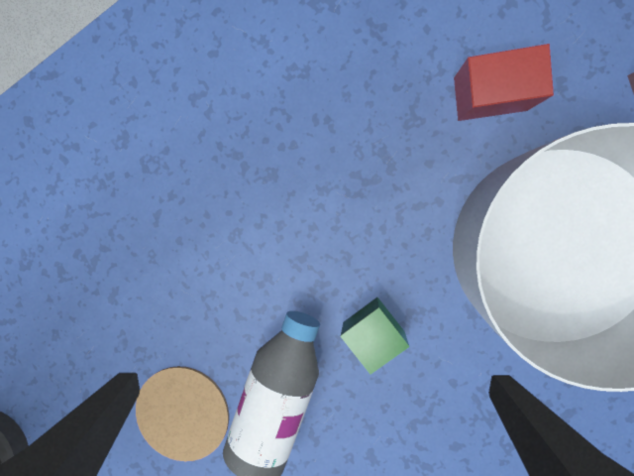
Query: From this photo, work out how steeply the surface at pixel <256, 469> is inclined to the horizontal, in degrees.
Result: 13°.
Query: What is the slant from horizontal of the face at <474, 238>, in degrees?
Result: 90°.
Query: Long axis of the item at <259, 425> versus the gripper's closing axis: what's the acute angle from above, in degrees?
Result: 71°.
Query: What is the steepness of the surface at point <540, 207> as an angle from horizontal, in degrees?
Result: 0°.
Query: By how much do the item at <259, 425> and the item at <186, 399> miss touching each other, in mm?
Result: 15 millimeters.
